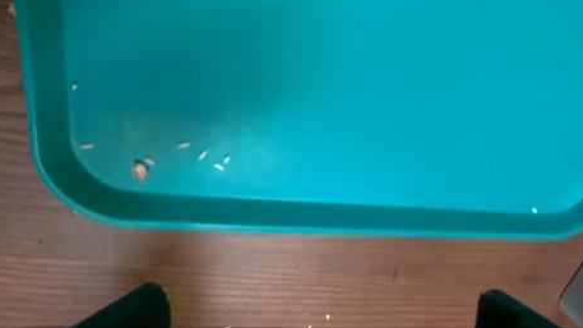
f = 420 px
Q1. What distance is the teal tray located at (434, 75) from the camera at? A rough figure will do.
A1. Its depth is about 253 millimeters.

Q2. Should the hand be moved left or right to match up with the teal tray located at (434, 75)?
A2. Right, I think.

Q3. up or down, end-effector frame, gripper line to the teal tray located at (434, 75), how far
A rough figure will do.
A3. Shift 6 millimeters up to line up.

